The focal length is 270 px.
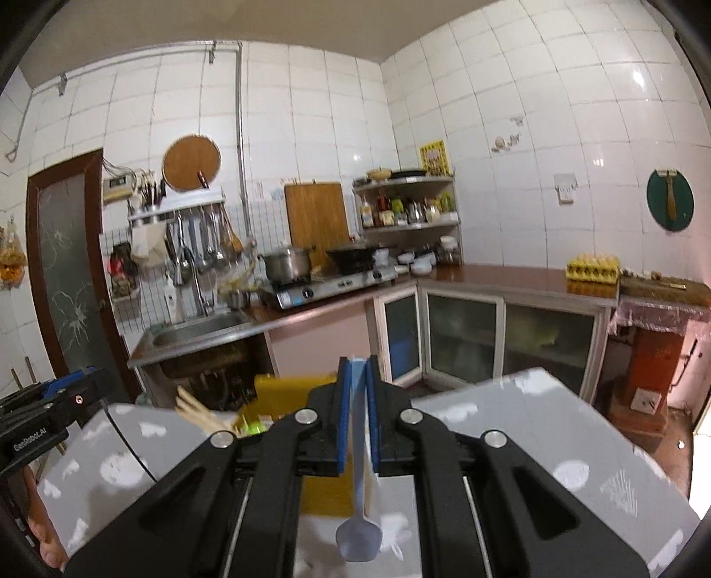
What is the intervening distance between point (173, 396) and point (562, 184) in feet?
8.077

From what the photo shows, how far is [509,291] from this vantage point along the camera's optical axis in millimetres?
1097

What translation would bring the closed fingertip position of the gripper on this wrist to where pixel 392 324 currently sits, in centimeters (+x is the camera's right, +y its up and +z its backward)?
(19.9, -14.6, -138.7)

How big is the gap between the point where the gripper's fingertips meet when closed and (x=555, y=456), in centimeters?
36.4

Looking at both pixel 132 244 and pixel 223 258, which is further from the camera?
pixel 223 258

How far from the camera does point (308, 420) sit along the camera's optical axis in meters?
0.077

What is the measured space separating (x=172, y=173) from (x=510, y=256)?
2162 mm

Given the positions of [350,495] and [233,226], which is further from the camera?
[233,226]

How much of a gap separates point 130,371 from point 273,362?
39.77 inches

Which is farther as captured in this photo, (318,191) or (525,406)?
(318,191)

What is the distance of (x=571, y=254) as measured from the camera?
4.055 feet

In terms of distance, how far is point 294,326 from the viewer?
3.986ft

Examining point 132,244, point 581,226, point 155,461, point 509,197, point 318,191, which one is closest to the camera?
point 155,461

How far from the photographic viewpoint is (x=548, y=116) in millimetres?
1071

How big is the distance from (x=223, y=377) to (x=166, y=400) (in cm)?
33.2

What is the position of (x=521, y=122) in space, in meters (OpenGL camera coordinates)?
(1.030, 1.062, -1.236)

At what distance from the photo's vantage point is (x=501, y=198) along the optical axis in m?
1.544

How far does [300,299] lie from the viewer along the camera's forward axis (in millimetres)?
1238

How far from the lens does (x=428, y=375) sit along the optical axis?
1660 millimetres

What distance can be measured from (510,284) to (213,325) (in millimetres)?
1426

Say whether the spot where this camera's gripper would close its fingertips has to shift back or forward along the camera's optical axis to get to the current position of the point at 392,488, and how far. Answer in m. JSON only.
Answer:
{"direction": "forward", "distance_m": 0.159}

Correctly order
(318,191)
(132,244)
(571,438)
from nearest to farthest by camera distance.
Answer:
(571,438)
(132,244)
(318,191)

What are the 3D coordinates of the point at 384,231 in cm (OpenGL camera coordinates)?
(20.9, 45.5, -201.8)

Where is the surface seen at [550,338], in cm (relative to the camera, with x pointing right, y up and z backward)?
(87.5, -21.0, -100.2)

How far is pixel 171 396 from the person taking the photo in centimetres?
110.0

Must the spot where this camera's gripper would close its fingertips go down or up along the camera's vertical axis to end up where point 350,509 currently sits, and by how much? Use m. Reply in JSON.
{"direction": "down", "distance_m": 0.215}

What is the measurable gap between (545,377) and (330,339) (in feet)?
3.415
